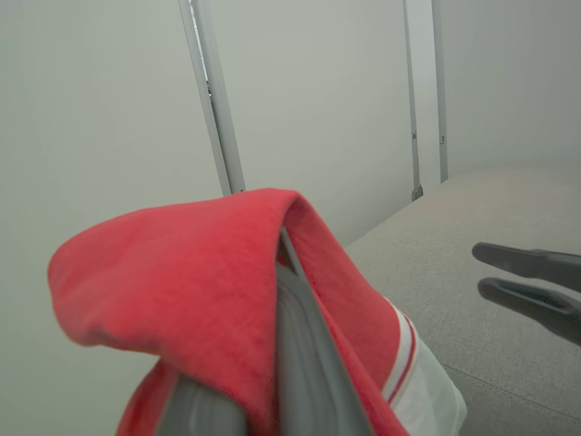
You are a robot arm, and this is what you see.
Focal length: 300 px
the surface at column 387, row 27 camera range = 120.1 cm
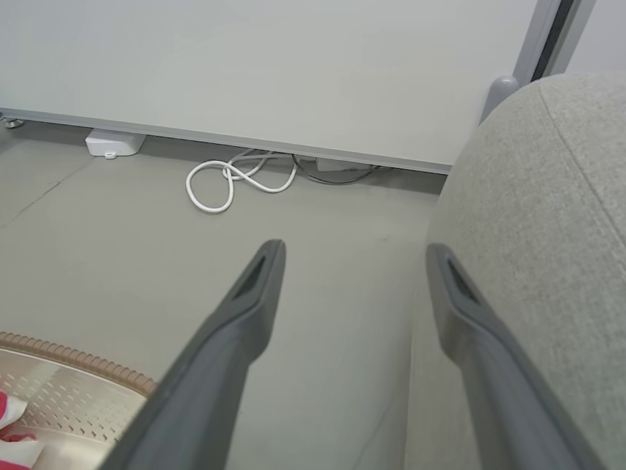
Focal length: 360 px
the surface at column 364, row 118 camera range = 59.1 cm
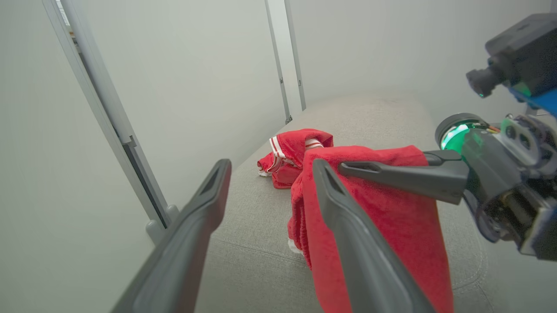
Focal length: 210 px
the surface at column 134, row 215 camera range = 60.1 cm
